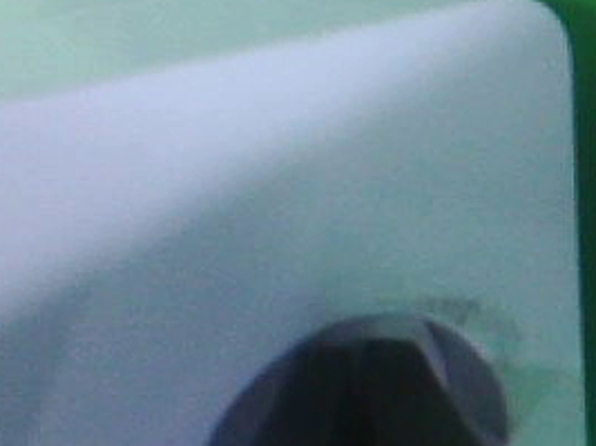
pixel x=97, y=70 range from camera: 9.9 cm.
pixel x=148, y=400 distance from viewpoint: 10.3 cm.
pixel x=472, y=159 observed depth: 11.1 cm.
